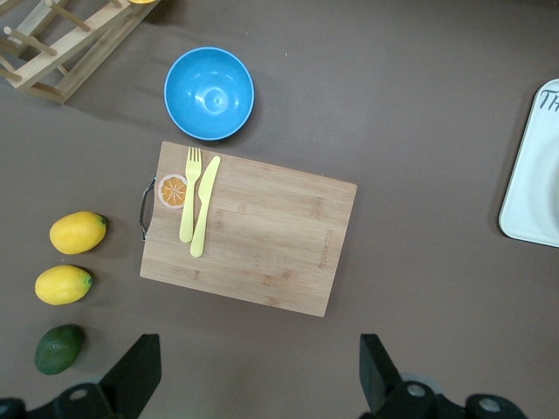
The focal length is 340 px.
Prompt: Tell me the sideways distance I'd have to cover to line up with the cutting board at [278, 220]. Answer in a sentence.
Response: The sideways correction needed to align the end effector with the cutting board at [278, 220] is 3 mm right.

Prompt: In this picture, the yellow knife at [206, 185] is left of the gripper or right? Answer in a sentence.
Response: To reach the yellow knife at [206, 185], the hand has to go left.

Prompt: tcp to the cutting board at [278, 220] along the approach axis, how far
Answer in a sentence.
Response: For the fingertips to be even with the cutting board at [278, 220], the arm must advance 404 mm.

Prompt: Compute the distance along the gripper's forward axis from the finger tips to the yellow knife at [206, 185]. Answer in a sentence.
Response: In the gripper's forward direction, the gap from the tips to the yellow knife at [206, 185] measures 397 mm.

